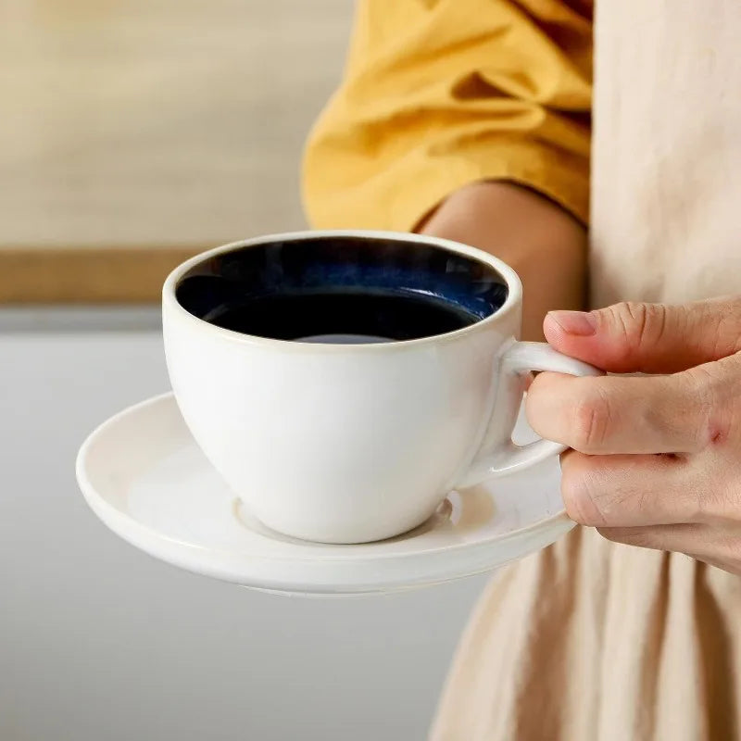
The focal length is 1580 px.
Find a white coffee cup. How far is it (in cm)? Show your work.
Location: (352, 394)
Edges: (170, 368), (596, 371)
Apparent span = √((596 − 170)² + (371 − 368)²) = 426 px
Actual span ≈ 11.4 cm
Distance = focal length × actual span / apparent span = 1580 × 11.4 / 426 = 42.3 cm
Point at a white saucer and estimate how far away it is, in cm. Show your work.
Location: (258, 557)
Edges: (81, 486), (562, 534)
Apparent span = √((562 − 81)² + (534 − 486)²) = 483 px
Actual span ≈ 13.4 cm
Distance = focal length × actual span / apparent span = 1580 × 13.4 / 483 = 43.8 cm
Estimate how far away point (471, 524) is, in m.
0.451
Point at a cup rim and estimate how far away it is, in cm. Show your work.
Location: (362, 234)
Edges: (162, 295), (521, 287)
Apparent span = √((521 − 162)² + (295 − 287)²) = 359 px
Actual span ≈ 9.8 cm
Distance = focal length × actual span / apparent span = 1580 × 9.8 / 359 = 43.1 cm
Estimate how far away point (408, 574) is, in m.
0.401
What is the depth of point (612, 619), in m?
0.576
